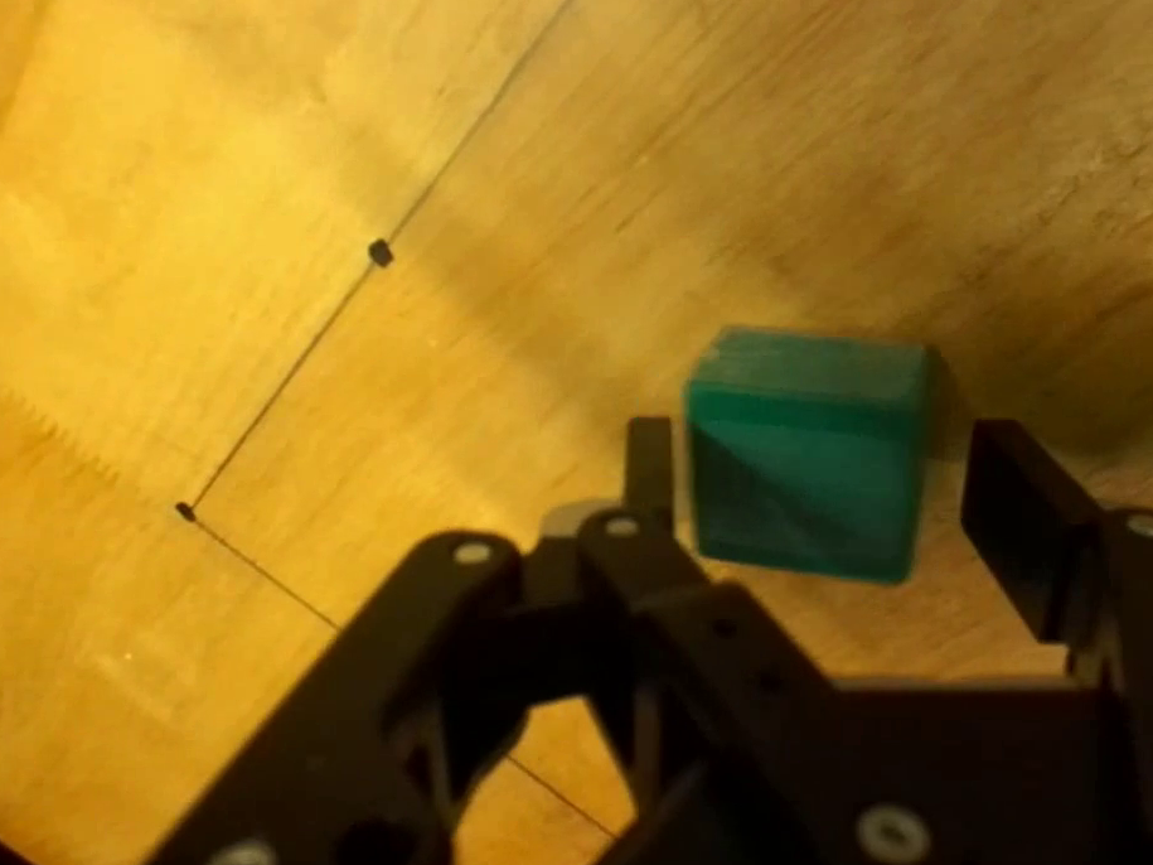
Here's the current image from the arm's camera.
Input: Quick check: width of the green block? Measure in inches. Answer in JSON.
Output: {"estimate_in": 1.6}
